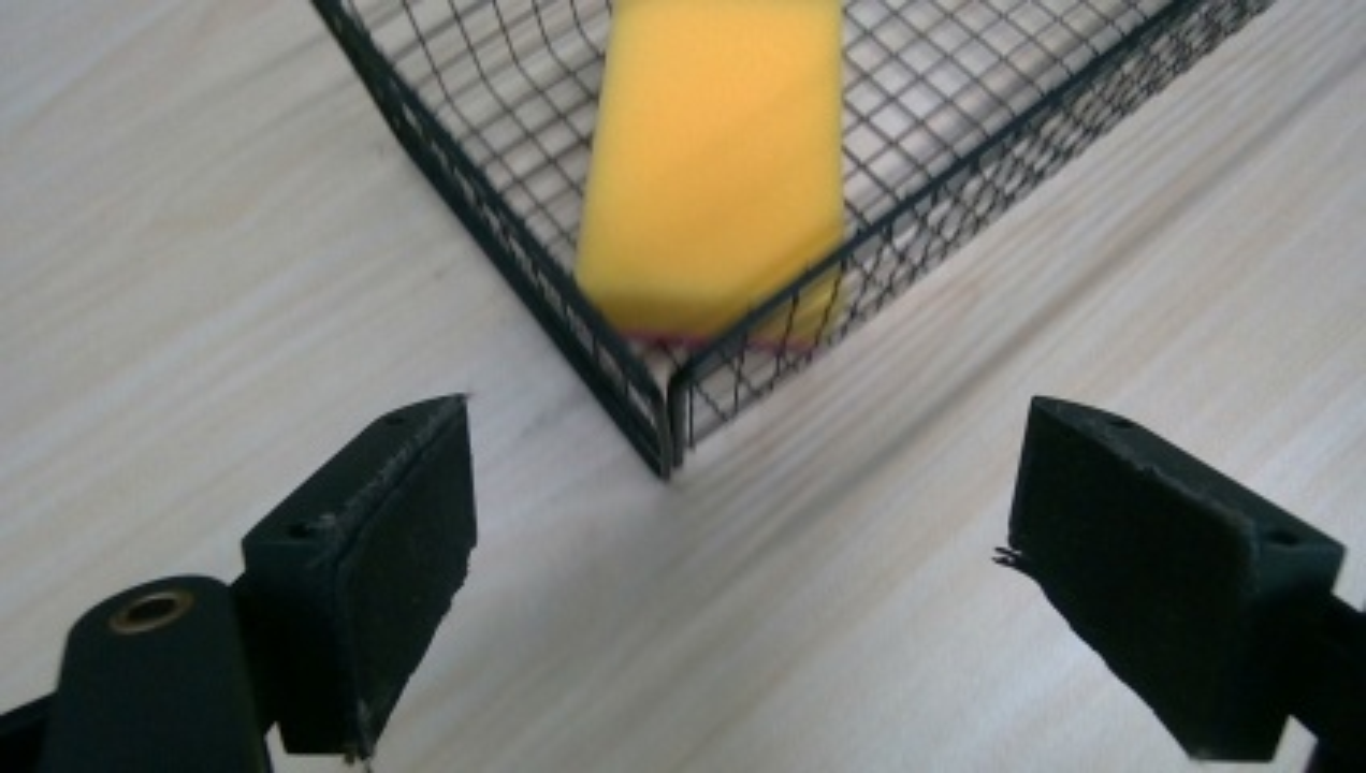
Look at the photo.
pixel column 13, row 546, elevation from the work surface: 0.0 cm
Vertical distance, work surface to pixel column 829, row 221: 3.4 cm
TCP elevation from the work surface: 8.5 cm
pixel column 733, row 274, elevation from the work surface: 3.6 cm
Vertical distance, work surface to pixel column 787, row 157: 3.6 cm
